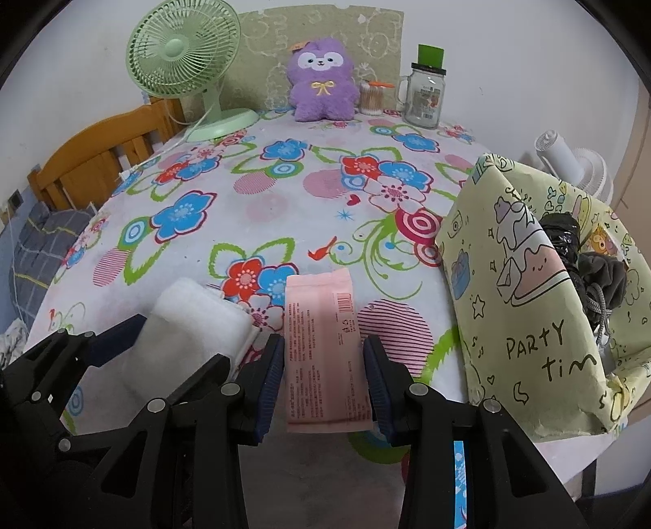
pixel [522, 169]/pixel [523, 267] farther from lens: pixel [522, 169]
pixel [274, 92] z distance from camera: 48.4 cm
farthest of pixel [258, 245] and pixel [479, 258]: pixel [258, 245]
